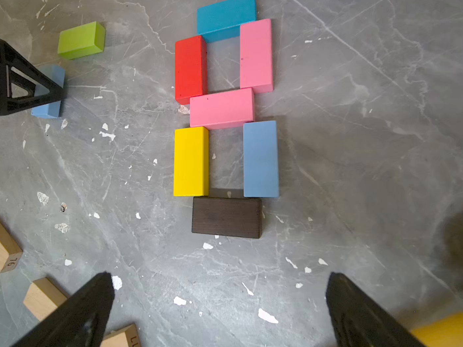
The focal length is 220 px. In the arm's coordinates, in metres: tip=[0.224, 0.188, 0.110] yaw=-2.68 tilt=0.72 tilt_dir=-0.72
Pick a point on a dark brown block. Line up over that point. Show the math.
Dark brown block: at (226, 217)
Where the gripper would land: (253, 245)
Error right in the image ~ -0.019 m
Error up in the image ~ 0.022 m
Image right, in the arm's axes = (cos(yaw), sin(yaw)) = (cos(-2.68), sin(-2.68)) = (-0.895, -0.445)
Image up, in the arm's axes = (-sin(yaw), cos(yaw)) = (0.445, -0.895)
Move = error right * image right + error up * image up = -0.019 * (-0.895, -0.445) + 0.022 * (0.445, -0.895) = (0.027, -0.011) m
New position = tip + move = (0.224, 0.188) + (0.027, -0.011) = (0.251, 0.177) m
Length of the move = sqrt(0.027**2 + (-0.011)**2) = 0.029 m
Already lined up (within 0.02 m)? 0.029 >= 0.02, so no
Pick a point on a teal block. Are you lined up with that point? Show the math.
Teal block: at (226, 14)
Where the gripper would land: (253, 245)
Error right in the image ~ -0.018 m
Error up in the image ~ 0.200 m
Image right, in the arm's axes = (cos(yaw), sin(yaw)) = (cos(-2.68), sin(-2.68)) = (-0.895, -0.445)
Image up, in the arm's axes = (-sin(yaw), cos(yaw)) = (0.445, -0.895)
Move = error right * image right + error up * image up = -0.018 * (-0.895, -0.445) + 0.200 * (0.445, -0.895) = (0.105, -0.171) m
New position = tip + move = (0.224, 0.188) + (0.105, -0.171) = (0.329, 0.017) m
Length of the move = sqrt(0.105**2 + (-0.171)**2) = 0.201 m
Lined up (within 0.02 m)? 0.201 >= 0.02, so no
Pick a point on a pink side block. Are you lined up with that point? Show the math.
Pink side block: at (256, 56)
Where the gripper would land: (253, 245)
Error right in the image ~ 0.009 m
Error up in the image ~ 0.154 m
Image right, in the arm's axes = (cos(yaw), sin(yaw)) = (cos(-2.68), sin(-2.68)) = (-0.895, -0.445)
Image up, in the arm's axes = (-sin(yaw), cos(yaw)) = (0.445, -0.895)
Move = error right * image right + error up * image up = 0.009 * (-0.895, -0.445) + 0.154 * (0.445, -0.895) = (0.060, -0.142) m
New position = tip + move = (0.224, 0.188) + (0.060, -0.142) = (0.284, 0.046) m
Length of the move = sqrt(0.060**2 + (-0.142)**2) = 0.154 m
Lined up (within 0.02 m)? 0.154 >= 0.02, so no
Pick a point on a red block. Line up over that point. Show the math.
Red block: at (190, 69)
Where the gripper would land: (253, 245)
Error right in the image ~ -0.054 m
Error up in the image ~ 0.153 m
Image right, in the arm's axes = (cos(yaw), sin(yaw)) = (cos(-2.68), sin(-2.68)) = (-0.895, -0.445)
Image up, in the arm's axes = (-sin(yaw), cos(yaw)) = (0.445, -0.895)
Move = error right * image right + error up * image up = -0.054 * (-0.895, -0.445) + 0.153 * (0.445, -0.895) = (0.116, -0.113) m
New position = tip + move = (0.224, 0.188) + (0.116, -0.113) = (0.340, 0.075) m
Length of the move = sqrt(0.116**2 + (-0.113)**2) = 0.162 m
Already lined up (within 0.02 m)? 0.162 >= 0.02, so no
